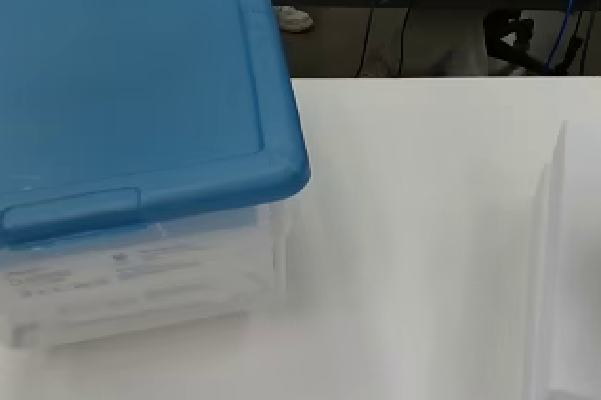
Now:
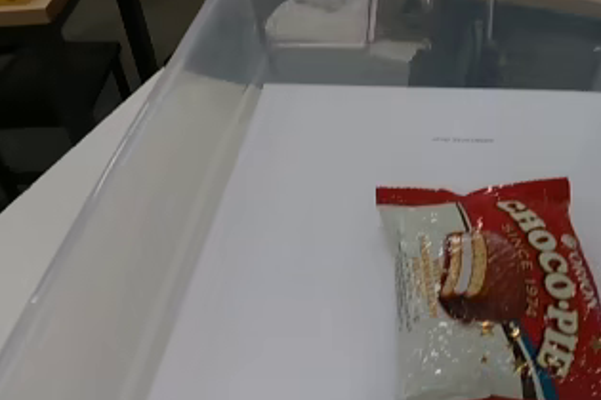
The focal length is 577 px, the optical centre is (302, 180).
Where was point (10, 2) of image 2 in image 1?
out of view
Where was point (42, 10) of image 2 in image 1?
out of view
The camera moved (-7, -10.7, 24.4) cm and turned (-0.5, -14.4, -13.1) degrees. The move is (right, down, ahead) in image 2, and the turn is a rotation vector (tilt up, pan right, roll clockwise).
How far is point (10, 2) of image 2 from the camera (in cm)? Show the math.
In image 1: out of view, so can't triangulate
Depth ≈ 92.1 cm
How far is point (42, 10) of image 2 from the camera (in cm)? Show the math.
In image 1: out of view, so can't triangulate
Depth ≈ 91.4 cm
